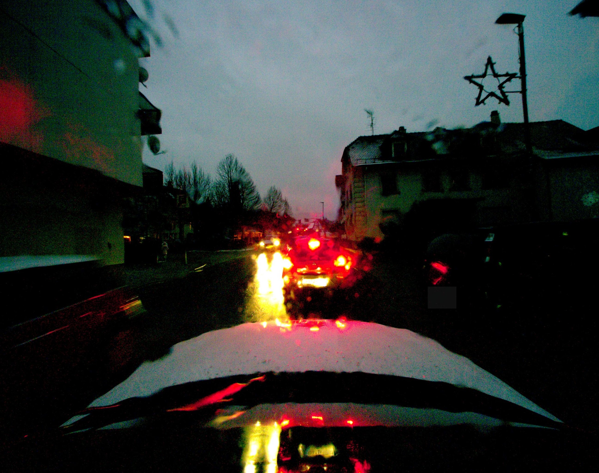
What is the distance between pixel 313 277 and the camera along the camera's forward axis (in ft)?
17.0

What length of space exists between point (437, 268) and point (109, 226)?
11.1 m

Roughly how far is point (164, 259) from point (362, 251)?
13144 millimetres

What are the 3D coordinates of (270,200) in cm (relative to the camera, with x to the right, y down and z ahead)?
(-695, -718, 4669)

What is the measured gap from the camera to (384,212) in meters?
17.1

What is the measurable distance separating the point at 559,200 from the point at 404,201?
372 inches

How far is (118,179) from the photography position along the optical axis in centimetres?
842

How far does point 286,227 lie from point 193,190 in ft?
197

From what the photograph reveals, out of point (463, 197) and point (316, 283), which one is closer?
point (316, 283)

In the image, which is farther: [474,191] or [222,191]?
[222,191]

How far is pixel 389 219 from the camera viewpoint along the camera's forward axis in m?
17.1

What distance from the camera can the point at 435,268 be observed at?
3.81m

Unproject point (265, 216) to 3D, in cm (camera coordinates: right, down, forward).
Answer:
(-639, -305, 3766)

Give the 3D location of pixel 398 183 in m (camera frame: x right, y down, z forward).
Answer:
(7.15, -3.87, 16.85)

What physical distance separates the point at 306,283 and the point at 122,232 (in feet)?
29.0

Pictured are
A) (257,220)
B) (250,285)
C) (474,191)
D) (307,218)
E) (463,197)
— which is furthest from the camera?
(307,218)

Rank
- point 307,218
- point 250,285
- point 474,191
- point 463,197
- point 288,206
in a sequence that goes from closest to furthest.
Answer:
point 250,285 → point 463,197 → point 474,191 → point 288,206 → point 307,218

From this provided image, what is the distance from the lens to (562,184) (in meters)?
14.6

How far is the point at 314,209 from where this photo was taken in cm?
520

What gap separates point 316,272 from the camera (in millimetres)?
5256

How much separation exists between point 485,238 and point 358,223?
13.9m

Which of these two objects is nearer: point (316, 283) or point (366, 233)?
point (316, 283)

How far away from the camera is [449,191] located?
16551 millimetres
